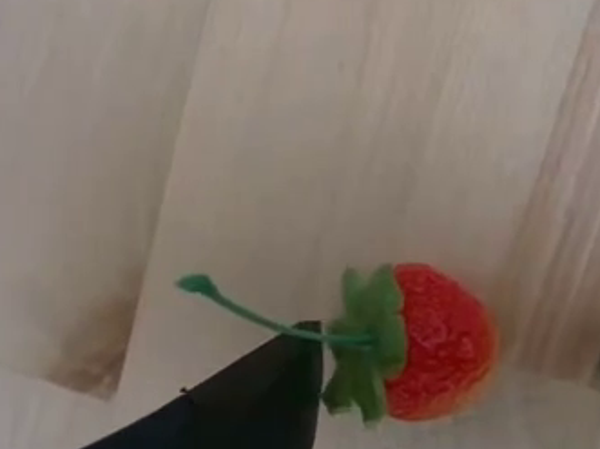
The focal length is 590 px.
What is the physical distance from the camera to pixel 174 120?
0.118 meters

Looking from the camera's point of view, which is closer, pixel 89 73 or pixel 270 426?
pixel 270 426

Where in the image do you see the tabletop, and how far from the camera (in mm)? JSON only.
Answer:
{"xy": [367, 78], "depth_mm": 108}

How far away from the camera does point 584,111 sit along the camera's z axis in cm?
9.7

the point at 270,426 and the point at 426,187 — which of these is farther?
the point at 426,187

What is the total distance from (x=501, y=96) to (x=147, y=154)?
0.068 metres

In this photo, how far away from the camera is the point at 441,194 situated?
4.13 inches

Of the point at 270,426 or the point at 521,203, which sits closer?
the point at 270,426

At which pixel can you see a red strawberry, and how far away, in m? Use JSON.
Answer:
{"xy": [432, 344], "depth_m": 0.092}

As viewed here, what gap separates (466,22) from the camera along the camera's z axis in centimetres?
10.2

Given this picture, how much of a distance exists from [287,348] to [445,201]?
0.039 meters

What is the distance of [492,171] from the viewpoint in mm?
102

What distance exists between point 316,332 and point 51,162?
64mm

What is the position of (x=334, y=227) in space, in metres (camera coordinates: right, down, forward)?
(0.007, 0.001, 0.111)

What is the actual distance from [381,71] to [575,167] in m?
0.039

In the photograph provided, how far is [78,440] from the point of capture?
0.128 m

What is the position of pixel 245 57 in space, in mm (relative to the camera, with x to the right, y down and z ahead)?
(-9, -31, 114)

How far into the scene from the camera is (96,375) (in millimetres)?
126

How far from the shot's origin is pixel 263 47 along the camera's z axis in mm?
113
